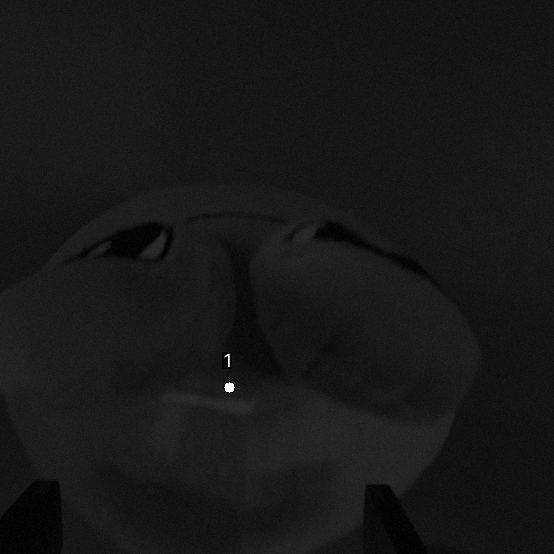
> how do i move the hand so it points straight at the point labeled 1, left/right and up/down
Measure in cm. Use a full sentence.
The planar move that aligns the end effector with the point labeled 1 is 0.4 centimeters right and 4.0 centimeters up.
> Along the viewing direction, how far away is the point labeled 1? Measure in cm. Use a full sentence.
Measured from the camera, the point labeled 1 is 14.4 centimeters away.
